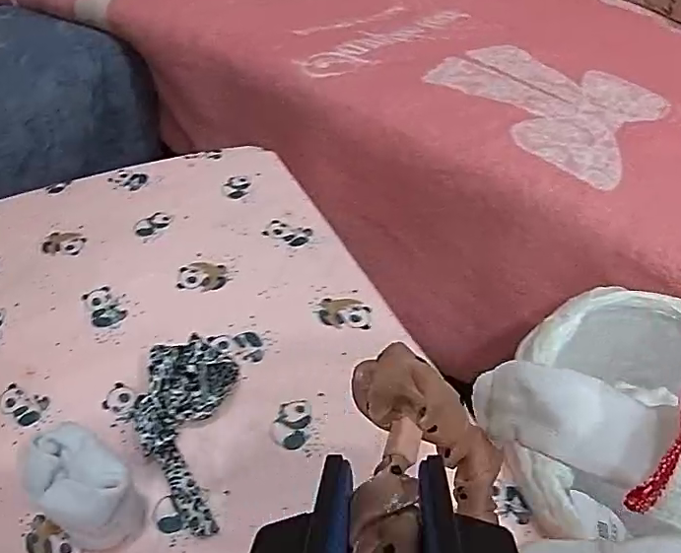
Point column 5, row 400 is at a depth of 31.7 centimeters.
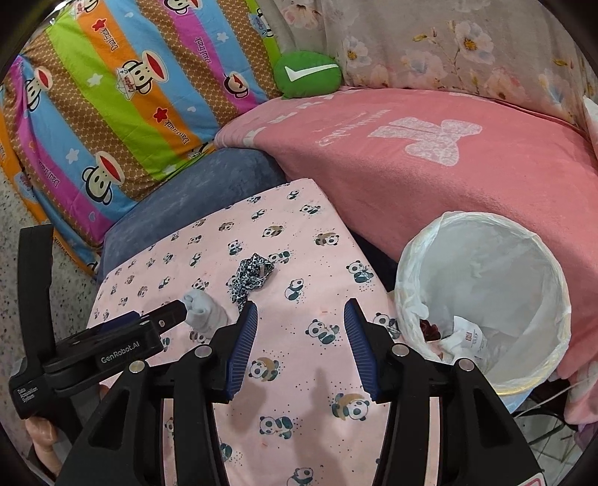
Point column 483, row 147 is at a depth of 31.7 centimeters.
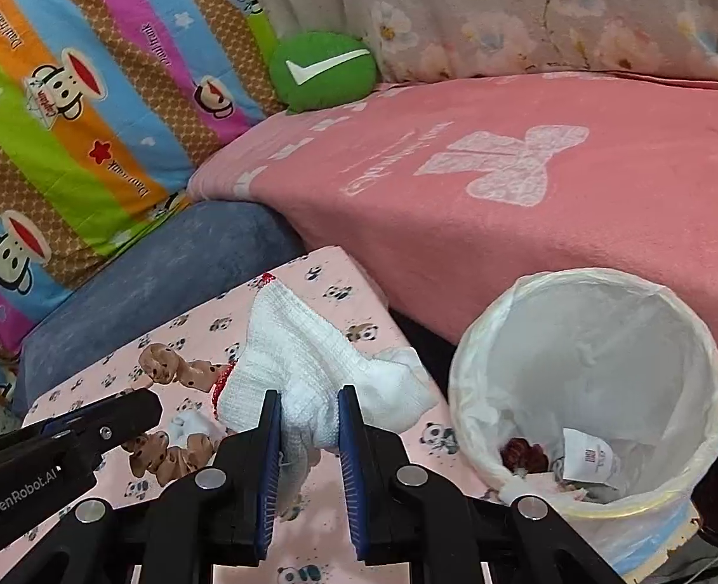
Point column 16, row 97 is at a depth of 59.7 centimeters.
